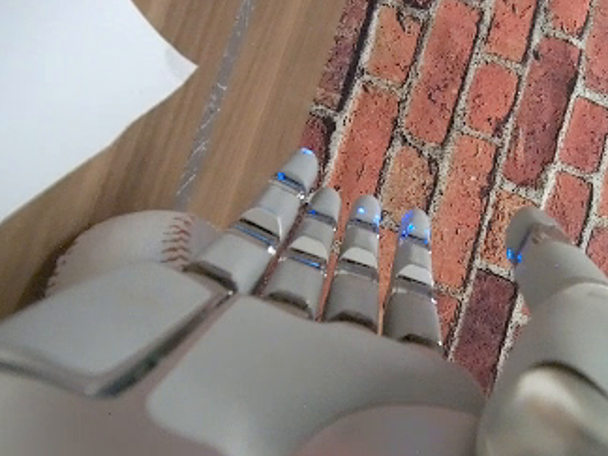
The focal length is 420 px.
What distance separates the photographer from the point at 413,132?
514 millimetres

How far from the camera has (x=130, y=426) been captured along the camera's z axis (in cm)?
5.8

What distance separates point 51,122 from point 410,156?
432mm

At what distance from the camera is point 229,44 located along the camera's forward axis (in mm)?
266

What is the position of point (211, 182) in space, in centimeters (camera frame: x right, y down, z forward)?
(-5.9, -2.8, 30.8)

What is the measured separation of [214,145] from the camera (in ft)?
0.960

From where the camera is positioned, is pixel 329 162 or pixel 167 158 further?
pixel 329 162

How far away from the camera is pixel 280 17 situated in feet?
1.083

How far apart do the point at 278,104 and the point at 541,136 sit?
13.38 inches

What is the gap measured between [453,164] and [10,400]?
0.508 m

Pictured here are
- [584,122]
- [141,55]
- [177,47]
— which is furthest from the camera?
[584,122]

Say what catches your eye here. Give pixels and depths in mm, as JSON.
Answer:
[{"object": "ball", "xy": [106, 248], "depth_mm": 172}]

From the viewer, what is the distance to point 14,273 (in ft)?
0.559

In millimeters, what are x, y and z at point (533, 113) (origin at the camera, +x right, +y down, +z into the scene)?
(298, -139, 490)

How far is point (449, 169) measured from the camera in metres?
0.505

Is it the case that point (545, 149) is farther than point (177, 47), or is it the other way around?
point (545, 149)

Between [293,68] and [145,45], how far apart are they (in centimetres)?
26.8

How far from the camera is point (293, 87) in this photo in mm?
428
